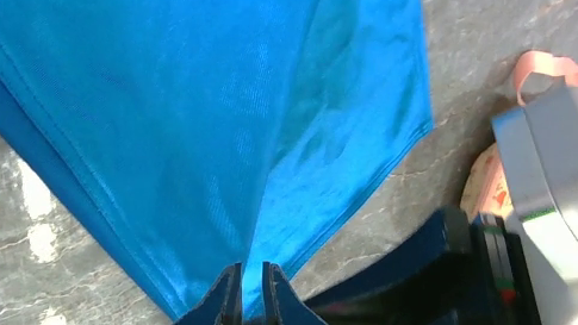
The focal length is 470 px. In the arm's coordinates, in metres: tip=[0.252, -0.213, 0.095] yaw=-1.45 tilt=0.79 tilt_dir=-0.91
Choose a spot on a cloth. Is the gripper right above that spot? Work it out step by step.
Cloth: at (213, 91)
Where the gripper would land: (127, 191)
Offset right in the picture ≈ 0.050 m
Offset up in the picture ≈ 0.035 m
Picture right, in the arm's axes = (cos(yaw), sin(yaw)) = (cos(-1.45), sin(-1.45)) = (0.121, -0.993)
Picture up, in the arm's axes = (-sin(yaw), cos(yaw)) = (0.993, 0.121)
Move = offset right × picture right + offset up × picture up = 0.050 × (0.121, -0.993) + 0.035 × (0.993, 0.121) = (0.041, -0.045) m
Goal = tip + move = (0.252, -0.213) + (0.041, -0.045) = (0.293, -0.258) m
Distance to move = √(0.041² + (-0.045)²) = 0.061 m
Lined up (within 0.02 m)? 0.061 ≥ 0.02, so no
